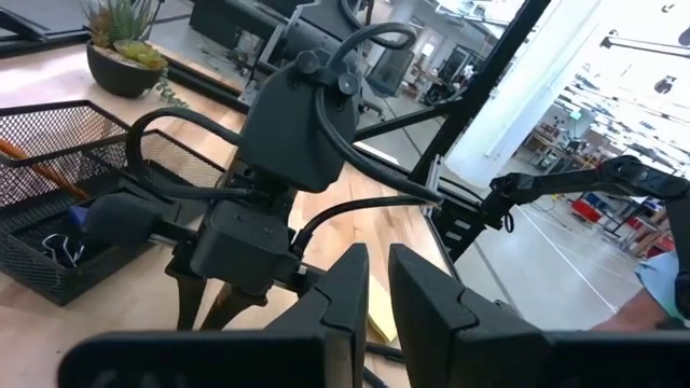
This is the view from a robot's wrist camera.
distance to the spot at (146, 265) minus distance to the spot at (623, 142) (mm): -3557
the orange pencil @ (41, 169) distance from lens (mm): 302
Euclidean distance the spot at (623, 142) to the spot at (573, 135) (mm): 496
